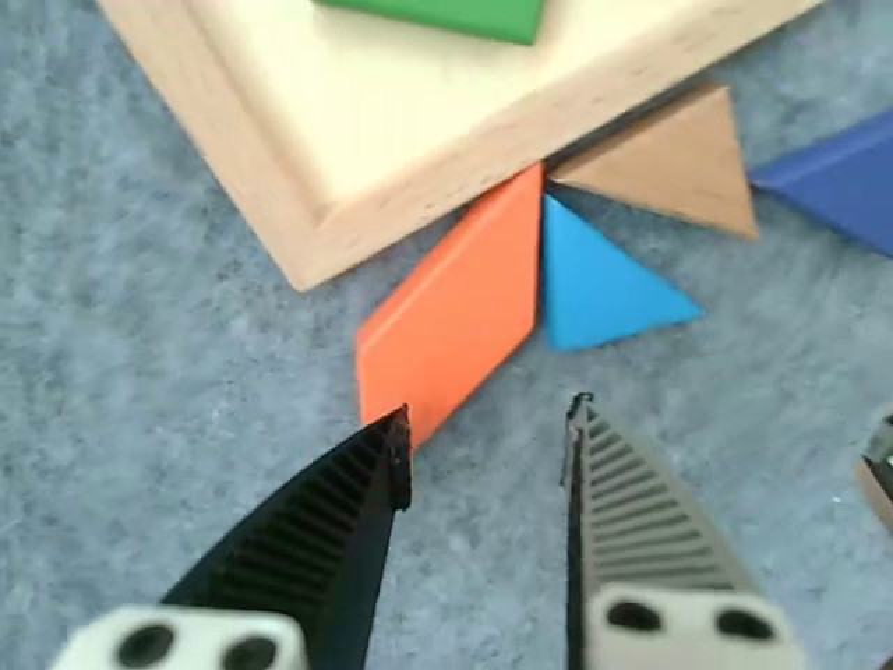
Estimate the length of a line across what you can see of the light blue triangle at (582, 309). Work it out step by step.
Real size: about 2.3 cm
Edge pixels: (555, 346), (624, 253)
Apparent size = sqrt((624 - 555)^2 + (346 - 253)^2) = 116 px
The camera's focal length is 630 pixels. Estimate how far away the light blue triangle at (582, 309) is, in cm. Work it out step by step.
Distance from the camera = focal length * real size / apparent size = 630 * 2.3 / 116 = 12.5 cm
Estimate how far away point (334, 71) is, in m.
0.103
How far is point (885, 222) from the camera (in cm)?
13.5
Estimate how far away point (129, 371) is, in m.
0.119
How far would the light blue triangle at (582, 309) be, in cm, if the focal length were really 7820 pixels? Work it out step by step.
Distance from the camera = focal length * real size / apparent size = 7820 * 2.3 / 116 = 155.1 cm
